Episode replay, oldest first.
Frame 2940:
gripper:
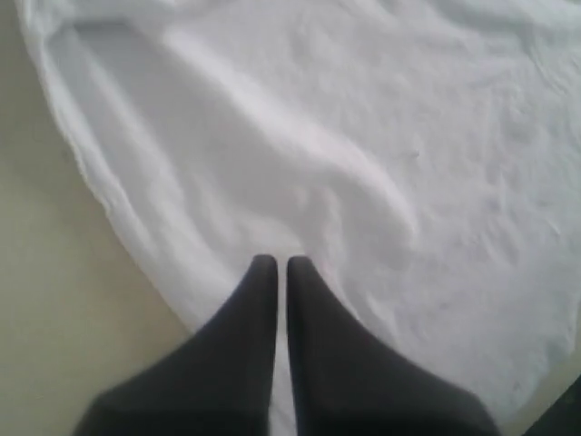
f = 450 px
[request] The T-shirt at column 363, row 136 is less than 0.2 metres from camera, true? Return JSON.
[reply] {"estimate": false}
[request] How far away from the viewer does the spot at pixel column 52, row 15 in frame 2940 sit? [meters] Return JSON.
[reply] {"estimate_m": 0.238}
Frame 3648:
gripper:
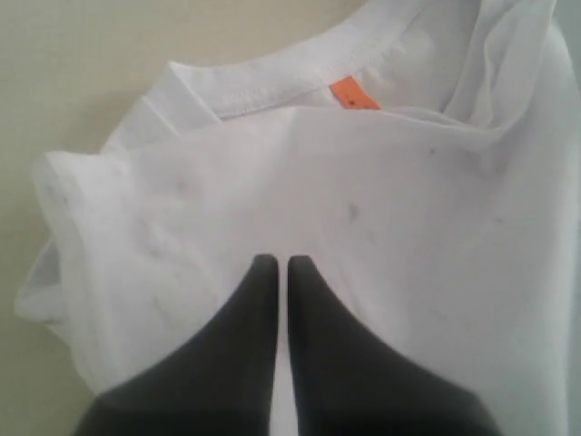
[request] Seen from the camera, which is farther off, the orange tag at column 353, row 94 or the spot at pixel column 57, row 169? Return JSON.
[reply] {"estimate": "orange tag at column 353, row 94"}
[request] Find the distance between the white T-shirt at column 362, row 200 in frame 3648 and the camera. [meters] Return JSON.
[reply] {"estimate_m": 0.214}
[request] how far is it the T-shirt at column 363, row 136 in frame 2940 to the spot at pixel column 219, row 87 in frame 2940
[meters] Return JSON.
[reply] {"estimate_m": 0.101}
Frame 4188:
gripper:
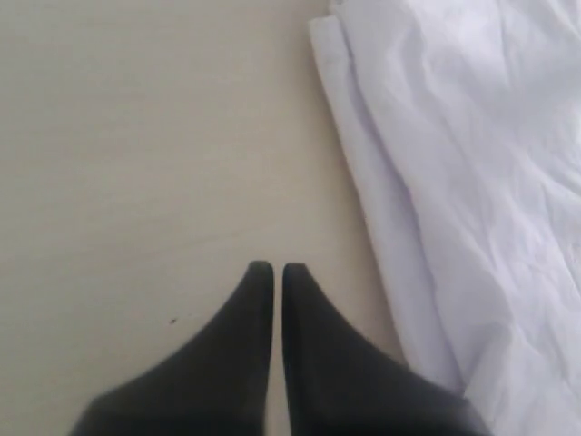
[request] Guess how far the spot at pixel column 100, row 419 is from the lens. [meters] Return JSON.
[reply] {"estimate_m": 0.050}
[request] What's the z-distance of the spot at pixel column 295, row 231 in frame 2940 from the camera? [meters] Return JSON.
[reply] {"estimate_m": 0.275}
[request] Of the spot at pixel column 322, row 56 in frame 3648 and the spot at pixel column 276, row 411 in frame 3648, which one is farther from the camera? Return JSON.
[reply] {"estimate": "spot at pixel column 322, row 56 in frame 3648"}
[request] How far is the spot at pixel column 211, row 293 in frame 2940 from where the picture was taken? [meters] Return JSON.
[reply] {"estimate_m": 0.254}
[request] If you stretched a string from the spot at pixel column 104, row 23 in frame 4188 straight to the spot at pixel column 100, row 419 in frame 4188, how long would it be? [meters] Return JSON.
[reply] {"estimate_m": 0.151}
